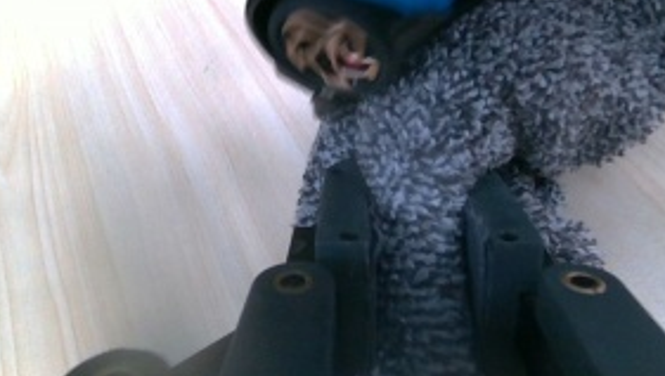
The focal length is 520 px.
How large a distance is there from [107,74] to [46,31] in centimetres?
6.9

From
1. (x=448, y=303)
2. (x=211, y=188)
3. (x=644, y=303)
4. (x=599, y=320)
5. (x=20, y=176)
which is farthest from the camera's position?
(x=20, y=176)

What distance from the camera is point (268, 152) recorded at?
0.645 ft

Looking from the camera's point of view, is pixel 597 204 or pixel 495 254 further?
pixel 597 204

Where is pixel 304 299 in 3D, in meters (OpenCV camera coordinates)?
(-0.004, 0.014, 0.067)

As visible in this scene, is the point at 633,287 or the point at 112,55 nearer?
the point at 633,287

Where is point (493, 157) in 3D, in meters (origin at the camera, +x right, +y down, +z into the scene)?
(0.028, -0.005, 0.087)

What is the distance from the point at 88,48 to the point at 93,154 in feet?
0.23

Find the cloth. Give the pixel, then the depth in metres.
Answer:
(573,65), 0.088 metres

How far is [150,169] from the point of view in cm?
21.4

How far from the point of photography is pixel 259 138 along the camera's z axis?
20.1 cm

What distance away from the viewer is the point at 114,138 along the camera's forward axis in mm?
230

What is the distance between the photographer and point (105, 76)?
252 mm

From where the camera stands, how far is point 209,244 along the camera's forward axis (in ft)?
0.61

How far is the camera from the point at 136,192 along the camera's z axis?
0.21 meters

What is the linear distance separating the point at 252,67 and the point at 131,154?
6.3cm

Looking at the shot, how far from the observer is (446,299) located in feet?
0.27

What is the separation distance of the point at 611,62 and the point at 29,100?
0.882 feet
